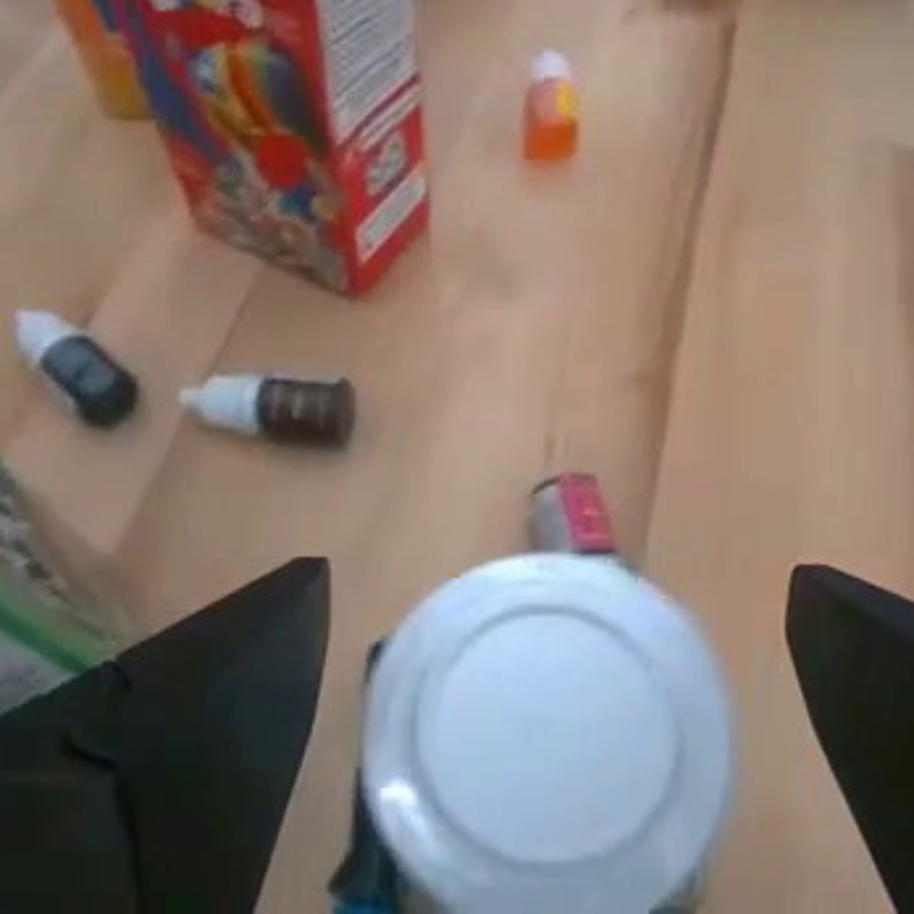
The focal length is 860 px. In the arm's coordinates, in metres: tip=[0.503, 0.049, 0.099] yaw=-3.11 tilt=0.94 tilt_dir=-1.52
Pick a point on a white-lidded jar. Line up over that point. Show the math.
White-lidded jar: at (544, 731)
Where the gripper would land: (577, 594)
Error right in the image ≈ -0.005 m
Error up in the image ≈ -0.018 m
Image right, in the arm's axes = (cos(yaw), sin(yaw)) = (cos(-3.11), sin(-3.11)) = (-1.000, -0.032)
Image up, in the arm's axes = (-sin(yaw), cos(yaw)) = (0.032, -1.000)
Move = error right · image right + error up · image up = -0.005 · (-1.000, -0.032) + (-0.018) · (0.032, -1.000) = (0.004, 0.018) m
Target = tip + move = (0.503, 0.049) + (0.004, 0.018) = (0.507, 0.067) m
Distance to move = √(0.004² + 0.018²) = 0.018 m
Lined up already (within 0.02 m)? 0.018 < 0.02, so yes
